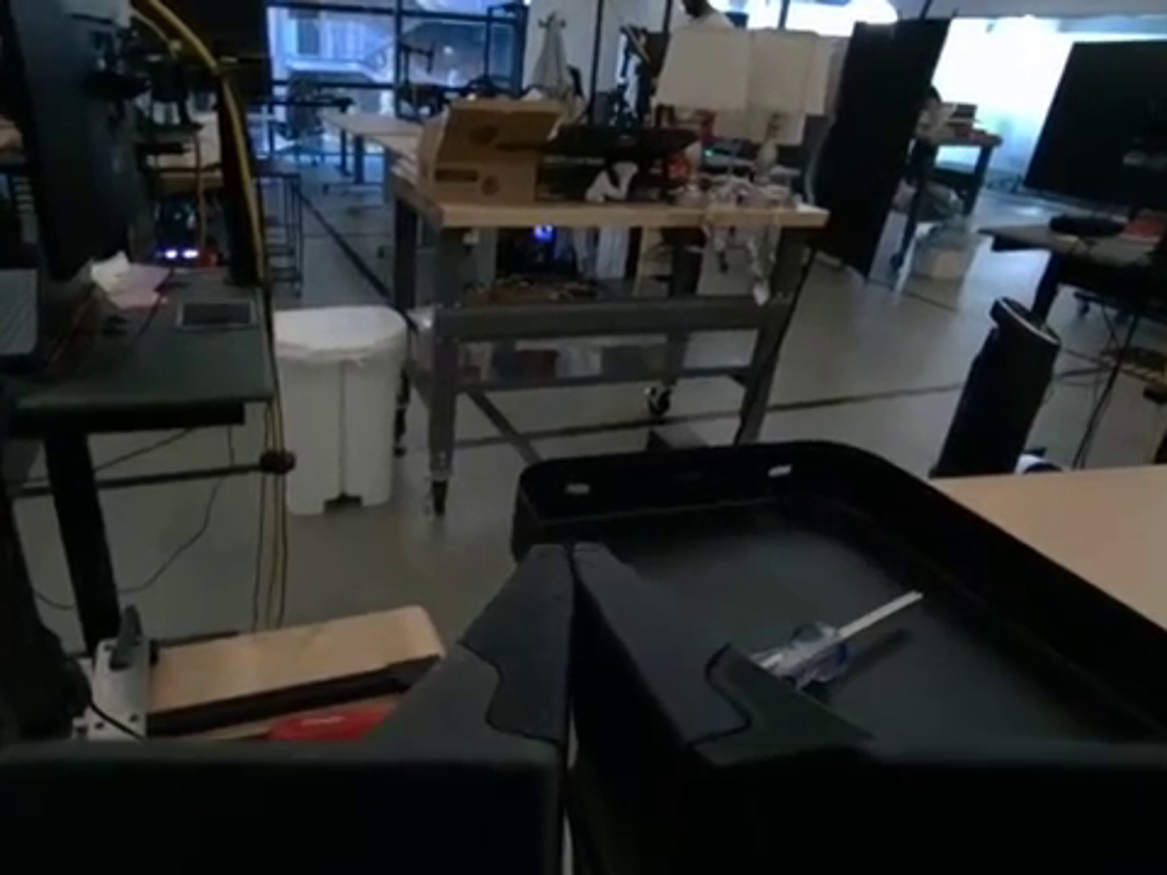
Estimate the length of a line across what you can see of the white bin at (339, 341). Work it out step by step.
Actual size ≈ 59.8 cm
Opposite edges: (340, 307), (340, 497)
Apparent size = 497 - 307 = 190 px
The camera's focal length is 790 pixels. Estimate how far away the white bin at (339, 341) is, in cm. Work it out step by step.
Distance from the camera = focal length · actual size / apparent size = 790 · 59.8 / 190 = 248.6 cm
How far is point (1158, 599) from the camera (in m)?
1.051
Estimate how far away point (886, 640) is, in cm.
35.7
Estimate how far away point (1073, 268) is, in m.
2.256
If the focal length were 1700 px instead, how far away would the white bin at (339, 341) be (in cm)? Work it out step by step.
Distance from the camera = focal length · actual size / apparent size = 1700 · 59.8 / 190 = 535.1 cm
